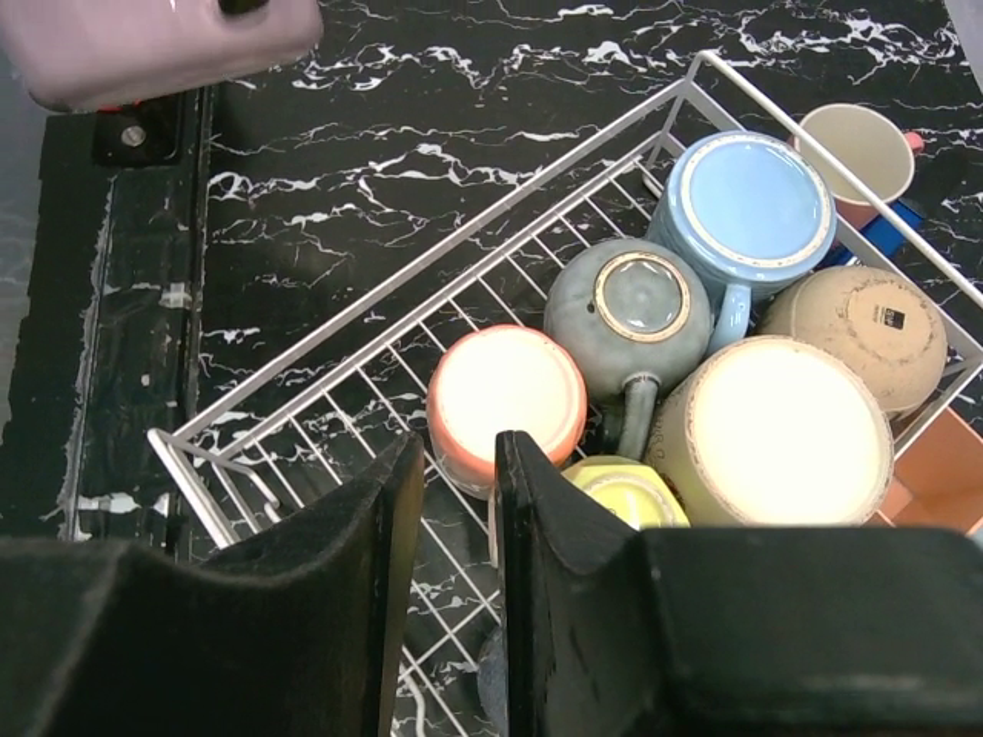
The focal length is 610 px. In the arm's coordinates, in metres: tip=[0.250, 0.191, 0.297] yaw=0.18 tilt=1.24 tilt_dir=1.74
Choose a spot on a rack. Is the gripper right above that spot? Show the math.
Rack: at (231, 452)
Where the gripper would land: (458, 544)
Gap right in the picture ≈ -0.143 m
Gap up in the picture ≈ 0.052 m
Picture right, in the arm's axes = (cos(yaw), sin(yaw)) = (cos(0.18), sin(0.18)) = (0.984, 0.179)
Picture up, in the arm's axes = (-sin(yaw), cos(yaw)) = (-0.179, 0.984)
Move = gap right · picture right + gap up · picture up = -0.143 · (0.984, 0.179) + 0.052 · (-0.179, 0.984) = (-0.150, 0.026) m
Goal = tip + move = (0.250, 0.191) + (-0.150, 0.026) = (0.100, 0.217) m
Distance to move = √((-0.150)² + 0.026²) = 0.152 m
Lined up (within 0.02 m)? 0.152 ≥ 0.02, so no
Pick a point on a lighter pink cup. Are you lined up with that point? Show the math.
Lighter pink cup: at (868, 145)
Where the gripper would land: (458, 544)
Gap right in the picture ≈ 0.285 m
Gap up in the picture ≈ 0.258 m
Picture right, in the arm's axes = (cos(yaw), sin(yaw)) = (cos(0.18), sin(0.18)) = (0.984, 0.179)
Picture up, in the arm's axes = (-sin(yaw), cos(yaw)) = (-0.179, 0.984)
Move = gap right · picture right + gap up · picture up = 0.285 · (0.984, 0.179) + 0.258 · (-0.179, 0.984) = (0.234, 0.305) m
Goal = tip + move = (0.250, 0.191) + (0.234, 0.305) = (0.484, 0.496) m
Distance to move = √(0.234² + 0.305²) = 0.384 m
Lined up (within 0.02 m)? 0.384 ≥ 0.02, so no
